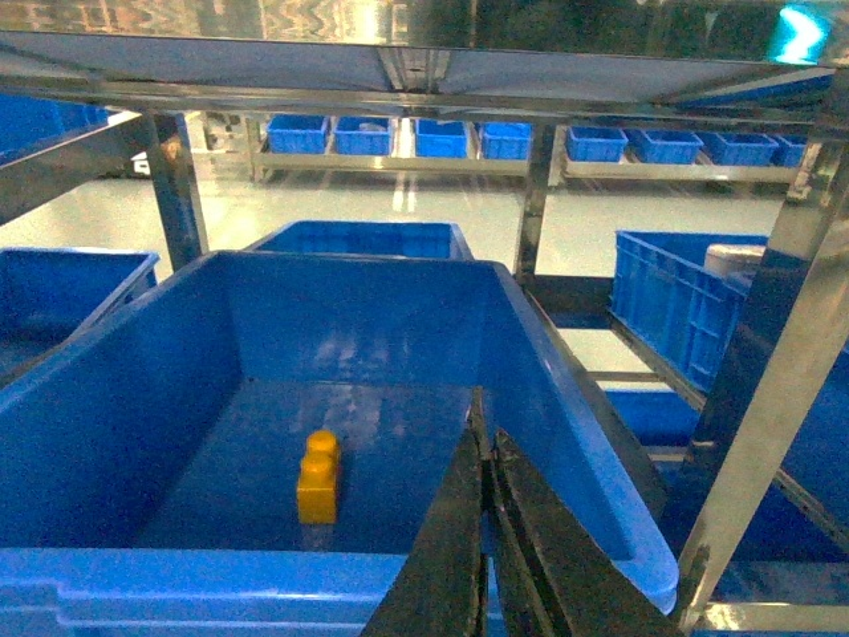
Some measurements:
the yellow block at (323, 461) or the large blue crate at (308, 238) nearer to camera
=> Of the yellow block at (323, 461) and the large blue crate at (308, 238), nearest the camera position is the yellow block.
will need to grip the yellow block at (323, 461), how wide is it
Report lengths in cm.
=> The yellow block at (323, 461) is approximately 3.1 cm in width.
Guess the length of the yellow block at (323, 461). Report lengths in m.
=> The object referred to as the yellow block at (323, 461) is roughly 0.080 m long.
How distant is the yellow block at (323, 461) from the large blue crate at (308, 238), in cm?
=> The distance separating the large blue crate at (308, 238) and the yellow block at (323, 461) is roughly 71.9 cm.
